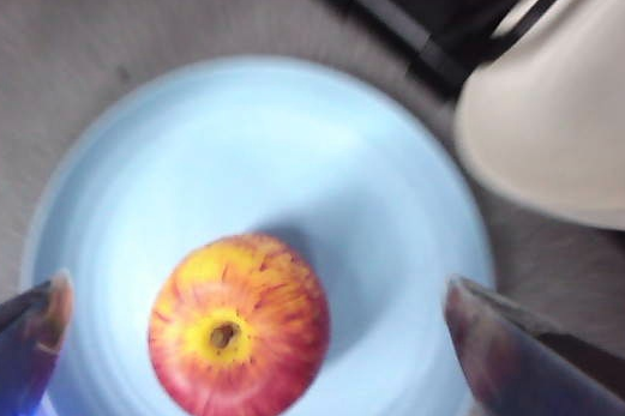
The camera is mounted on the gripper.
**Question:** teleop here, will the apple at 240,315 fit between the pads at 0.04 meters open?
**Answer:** no

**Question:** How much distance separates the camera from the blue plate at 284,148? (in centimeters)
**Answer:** 25.2 centimeters, roughly.

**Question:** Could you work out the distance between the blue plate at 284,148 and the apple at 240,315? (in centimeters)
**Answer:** Looks like 9.8 centimeters.

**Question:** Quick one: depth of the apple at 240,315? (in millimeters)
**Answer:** I'd estimate 177 millimeters.

